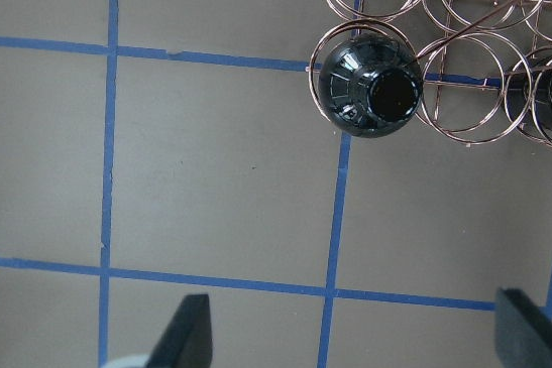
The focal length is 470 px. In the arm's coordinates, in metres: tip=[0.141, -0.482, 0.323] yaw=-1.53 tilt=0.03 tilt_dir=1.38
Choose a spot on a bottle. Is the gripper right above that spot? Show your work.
Bottle: pixel (369, 88)
Spot straight below the gripper: (335, 157)
Gap right in the picture ~ 0.013 m
Gap up in the picture ~ 0.072 m
Picture right, in the arm's axes = (cos(yaw), sin(yaw)) = (cos(-1.53), sin(-1.53)) = (0.041, -0.999)
Picture up, in the arm's axes = (-sin(yaw), cos(yaw)) = (0.999, 0.041)
Move = gap right * picture right + gap up * picture up = 0.013 * (0.041, -0.999) + 0.072 * (0.999, 0.041) = (0.072, -0.010) m
Goal = tip + move = (0.141, -0.482) + (0.072, -0.010) = (0.213, -0.492) m
Distance to move = sqrt(0.072**2 + (-0.010)**2) = 0.073 m
Lined up (within 0.02 m)? 0.073 >= 0.02, so no
